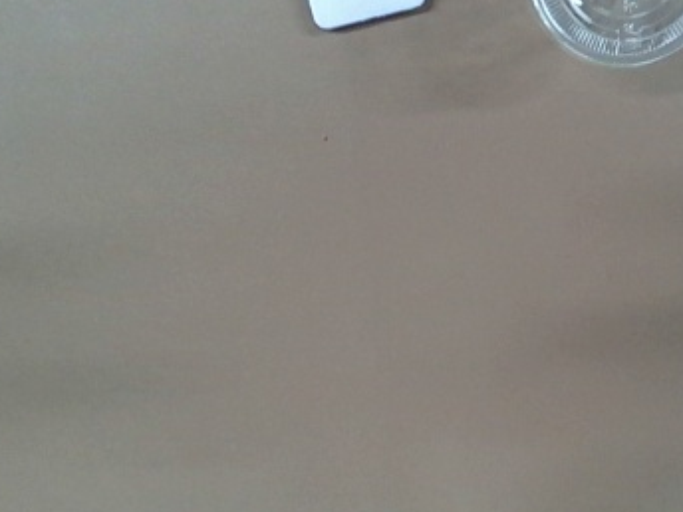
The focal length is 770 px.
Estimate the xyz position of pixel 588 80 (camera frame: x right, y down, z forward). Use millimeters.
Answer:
(166, -119, 505)

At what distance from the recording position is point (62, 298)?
0.605m

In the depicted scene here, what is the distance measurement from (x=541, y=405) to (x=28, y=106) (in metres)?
0.426

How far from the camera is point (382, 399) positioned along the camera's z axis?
1.950 ft

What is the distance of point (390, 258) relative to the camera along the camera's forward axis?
56.1 centimetres

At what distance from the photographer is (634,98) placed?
0.503 metres

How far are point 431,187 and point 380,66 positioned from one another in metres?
0.089

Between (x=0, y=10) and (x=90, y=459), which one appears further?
(x=90, y=459)

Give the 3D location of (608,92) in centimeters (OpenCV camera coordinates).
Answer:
(18.0, -11.1, 50.5)

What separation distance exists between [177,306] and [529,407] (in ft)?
0.910

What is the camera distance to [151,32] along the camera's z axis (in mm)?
538

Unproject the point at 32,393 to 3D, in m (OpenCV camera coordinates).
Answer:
(-0.238, 0.109, 0.632)

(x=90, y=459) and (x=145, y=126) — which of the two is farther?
(x=90, y=459)

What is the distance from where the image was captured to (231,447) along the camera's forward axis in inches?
24.56

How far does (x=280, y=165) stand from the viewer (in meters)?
0.552

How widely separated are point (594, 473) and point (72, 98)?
1.564ft

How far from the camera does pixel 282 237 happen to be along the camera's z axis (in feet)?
1.859

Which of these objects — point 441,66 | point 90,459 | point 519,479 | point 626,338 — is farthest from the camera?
point 90,459

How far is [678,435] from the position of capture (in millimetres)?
570

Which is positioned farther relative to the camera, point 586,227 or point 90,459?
point 90,459

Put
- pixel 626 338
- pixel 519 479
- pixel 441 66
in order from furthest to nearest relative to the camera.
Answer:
pixel 519 479, pixel 626 338, pixel 441 66

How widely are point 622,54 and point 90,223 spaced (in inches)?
15.42

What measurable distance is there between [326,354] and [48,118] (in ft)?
0.836
